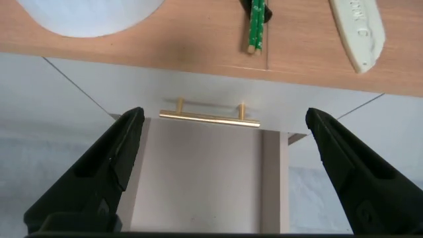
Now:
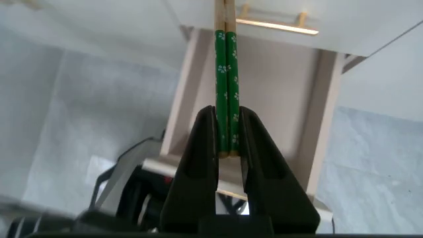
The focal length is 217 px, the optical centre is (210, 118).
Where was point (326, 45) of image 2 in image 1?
[268, 126]
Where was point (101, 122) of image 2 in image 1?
[11, 225]
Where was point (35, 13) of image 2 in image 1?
out of view
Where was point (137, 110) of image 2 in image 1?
hidden
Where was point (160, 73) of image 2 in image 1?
hidden
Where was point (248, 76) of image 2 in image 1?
[194, 155]
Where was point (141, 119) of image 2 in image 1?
hidden
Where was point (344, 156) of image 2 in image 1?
[303, 216]
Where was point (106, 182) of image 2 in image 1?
out of view
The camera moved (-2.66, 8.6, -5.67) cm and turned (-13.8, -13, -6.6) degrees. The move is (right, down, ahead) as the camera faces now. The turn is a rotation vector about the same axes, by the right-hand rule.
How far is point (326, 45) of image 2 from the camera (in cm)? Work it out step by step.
Match in image 1: (268, 126)
Lens distortion: small
Corrected for the turn = (268, 126) rotated by (13.8, 13, 6.6) degrees = (329, 82)
Shift in y = 82 - 45 = 37 px
Pixels from centre = 82 - 118 = -36 px
Depth = (focal length × move down - pixels from centre × move ahead) / shift = (217 × 8.6 - (-36) × (-5.67)) / 37 = (1866.2 - 204.12) / 37 = 1662.08 / 37 = 44.9 cm
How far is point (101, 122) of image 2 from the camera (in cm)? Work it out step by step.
Match in image 1: (11, 225)
Lens distortion: small
Corrected for the turn = (11, 225) rotated by (13.8, 13, 6.6) degrees = (90, 139)
Shift in y = 139 - 122 = 17 px
Pixels from centre = 139 - 118 = 21 px
Depth = (focal length × move down - pixels from centre × move ahead) / shift = (217 × 8.6 - 21 × (-5.67)) / 17 = (1866.2 - (-119.07)) / 17 = 1985.27 / 17 = 116.8 cm
